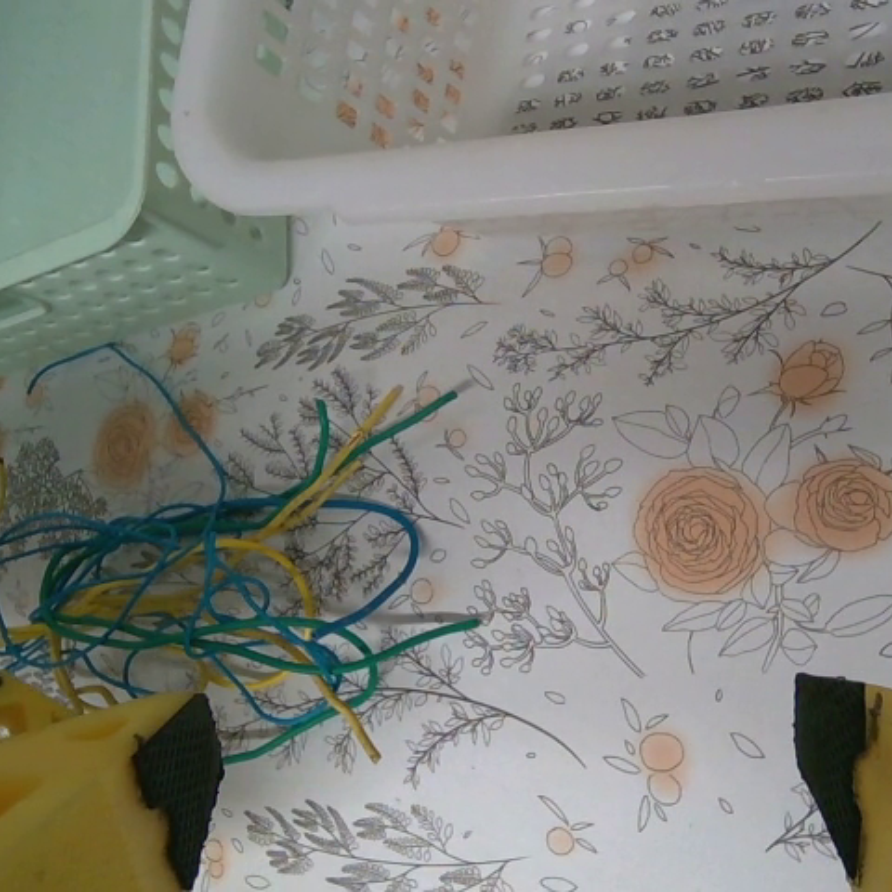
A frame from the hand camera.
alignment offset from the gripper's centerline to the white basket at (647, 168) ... 1.0 inches right and 2.4 inches up
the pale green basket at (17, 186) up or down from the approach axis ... Up
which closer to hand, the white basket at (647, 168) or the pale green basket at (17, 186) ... The white basket
